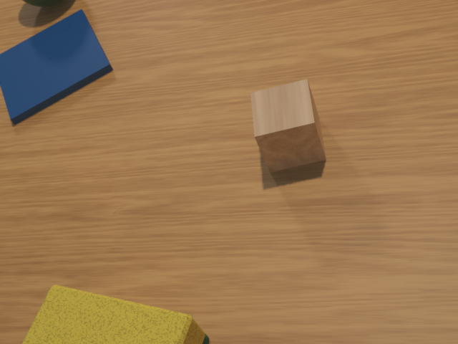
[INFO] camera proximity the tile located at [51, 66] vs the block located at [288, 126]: the block
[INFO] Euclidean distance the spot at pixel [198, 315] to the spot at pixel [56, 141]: 0.19 m
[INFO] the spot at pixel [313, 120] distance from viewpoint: 0.38 m
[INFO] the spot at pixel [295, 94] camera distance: 0.39 m
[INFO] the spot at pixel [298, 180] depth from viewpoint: 0.40 m
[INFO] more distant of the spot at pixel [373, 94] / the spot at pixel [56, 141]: the spot at pixel [56, 141]
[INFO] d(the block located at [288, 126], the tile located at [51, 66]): 0.24 m
